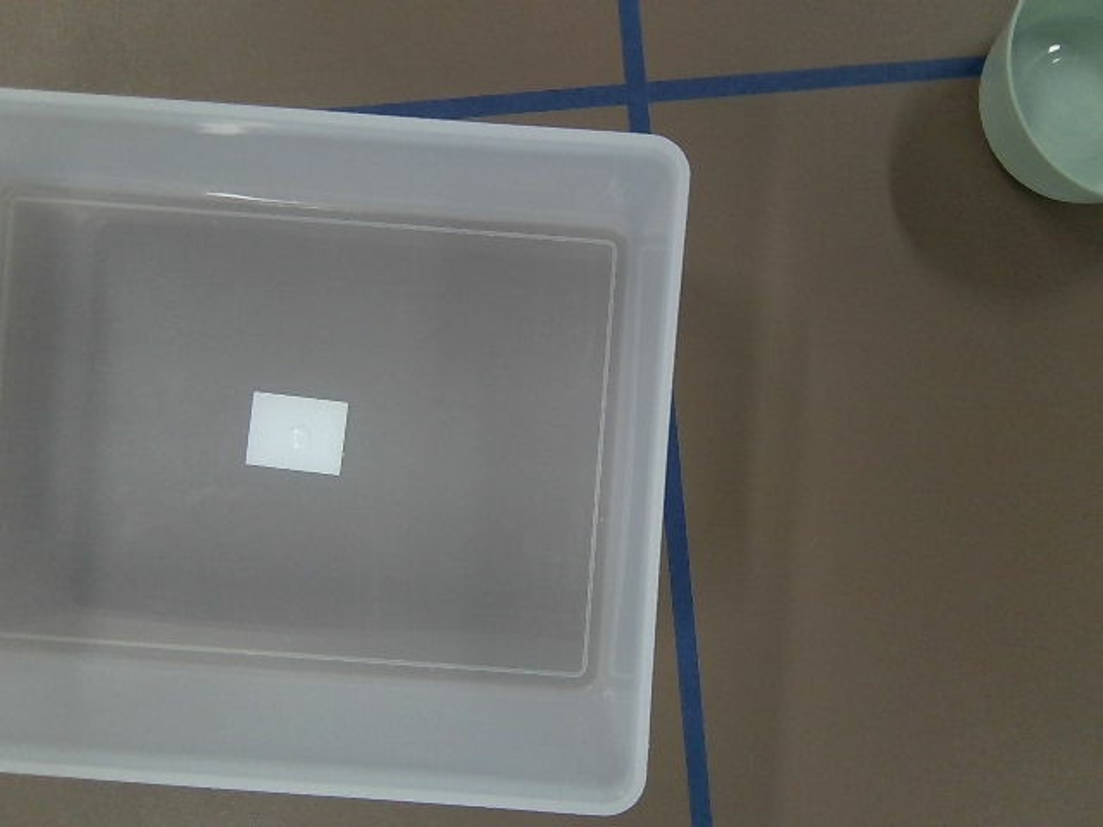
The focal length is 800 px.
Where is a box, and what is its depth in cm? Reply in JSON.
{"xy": [648, 431], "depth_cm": 30.0}
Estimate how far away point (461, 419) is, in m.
0.377
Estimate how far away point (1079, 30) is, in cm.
38.3
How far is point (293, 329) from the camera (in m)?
0.376
